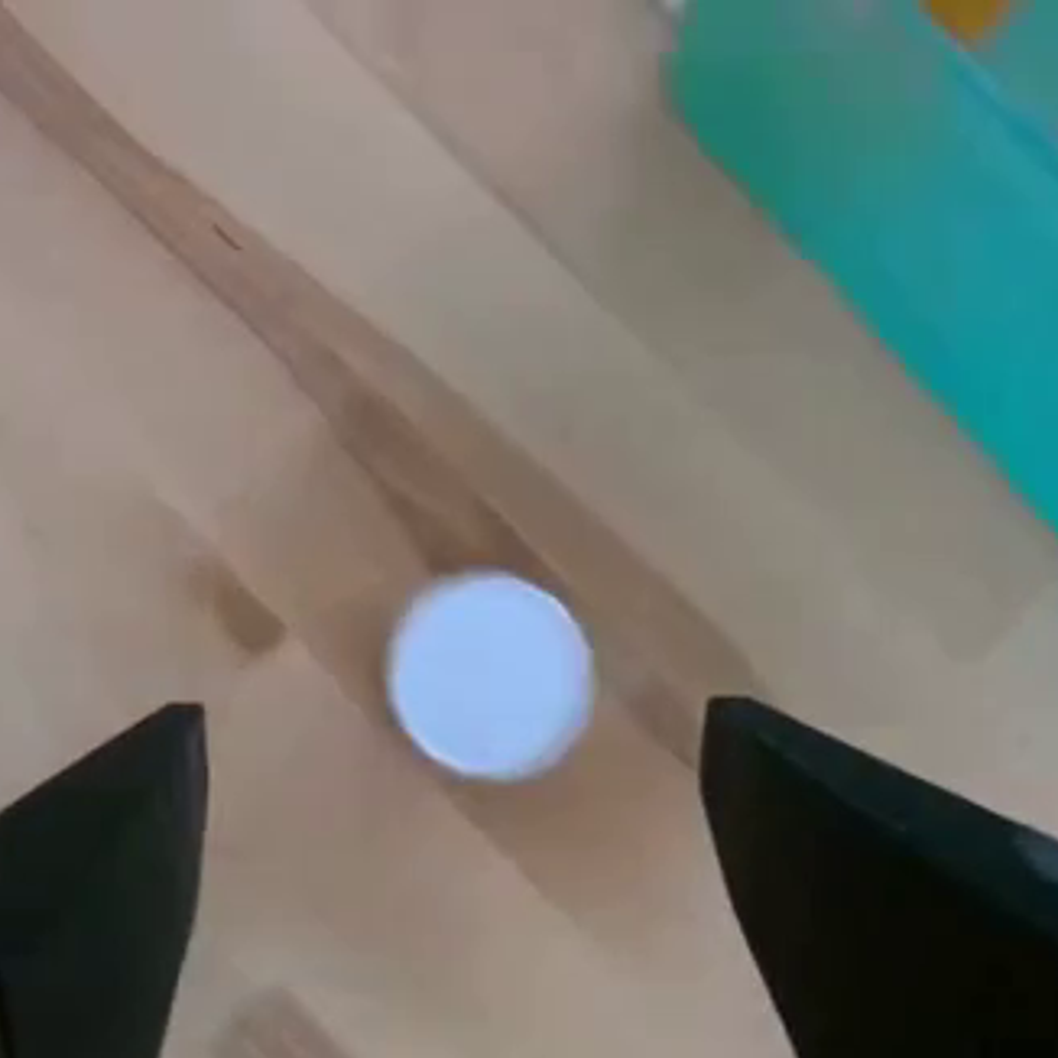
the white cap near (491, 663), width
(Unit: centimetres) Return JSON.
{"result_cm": 2.7}
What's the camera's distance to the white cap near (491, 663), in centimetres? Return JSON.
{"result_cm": 13.5}
